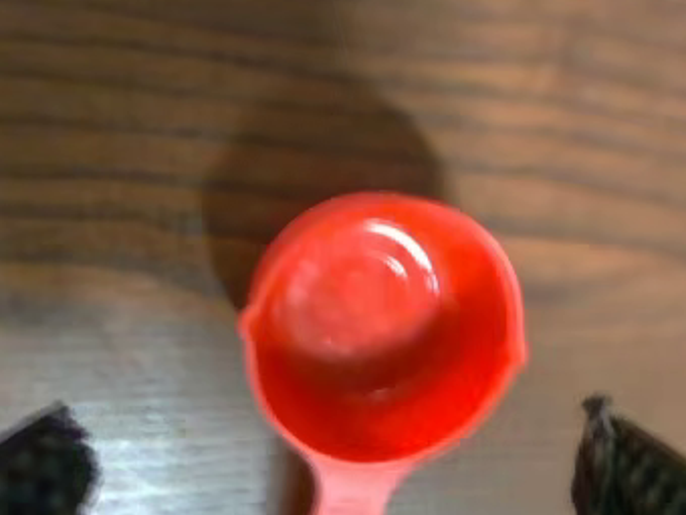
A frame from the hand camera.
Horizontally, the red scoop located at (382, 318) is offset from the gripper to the right.
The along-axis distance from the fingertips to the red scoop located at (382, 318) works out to 7.8cm.
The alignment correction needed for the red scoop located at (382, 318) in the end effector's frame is 1.3cm to the right and 3.0cm down.
